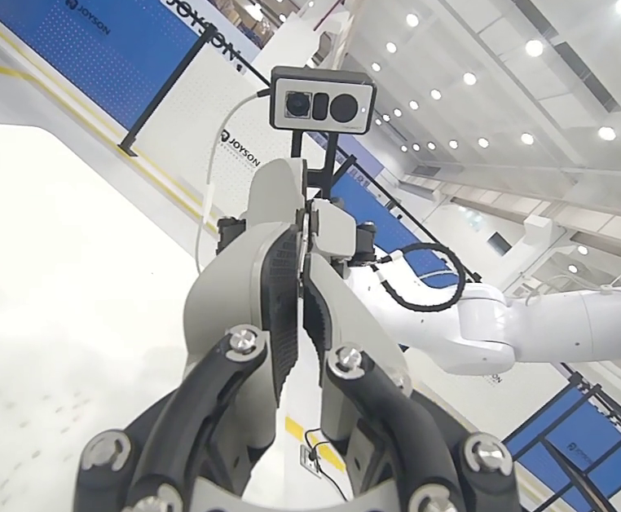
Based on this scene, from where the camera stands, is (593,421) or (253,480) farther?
(593,421)

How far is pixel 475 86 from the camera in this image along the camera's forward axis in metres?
5.40

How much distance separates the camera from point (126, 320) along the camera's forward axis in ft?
1.47

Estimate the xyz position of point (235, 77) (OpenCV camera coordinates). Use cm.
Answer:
(-57.0, -134.7, 292.5)

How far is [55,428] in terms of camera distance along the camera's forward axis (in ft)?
0.93

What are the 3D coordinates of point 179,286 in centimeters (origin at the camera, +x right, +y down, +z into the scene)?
(-20.8, 4.9, 61.5)

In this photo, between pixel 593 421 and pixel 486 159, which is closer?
pixel 593 421

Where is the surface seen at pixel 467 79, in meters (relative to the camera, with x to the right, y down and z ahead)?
(2.178, -2.447, 5.402)

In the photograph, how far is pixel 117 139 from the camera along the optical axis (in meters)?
2.98

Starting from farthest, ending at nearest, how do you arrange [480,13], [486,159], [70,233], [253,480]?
[486,159]
[480,13]
[70,233]
[253,480]

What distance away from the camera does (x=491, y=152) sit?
250.97 inches

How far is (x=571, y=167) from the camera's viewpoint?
5.35 meters

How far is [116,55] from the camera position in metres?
2.80

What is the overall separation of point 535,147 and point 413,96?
202.8 centimetres

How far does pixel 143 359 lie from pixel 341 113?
335 millimetres

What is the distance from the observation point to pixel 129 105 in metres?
2.92

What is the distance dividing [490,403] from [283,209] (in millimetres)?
4303

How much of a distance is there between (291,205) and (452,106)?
6.76 metres

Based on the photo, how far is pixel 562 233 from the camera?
18.258 feet

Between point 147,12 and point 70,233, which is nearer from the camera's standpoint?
point 70,233

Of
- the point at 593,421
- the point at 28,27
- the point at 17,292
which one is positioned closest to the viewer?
the point at 17,292

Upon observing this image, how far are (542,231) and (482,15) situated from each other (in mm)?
2916

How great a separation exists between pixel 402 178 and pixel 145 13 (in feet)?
15.33
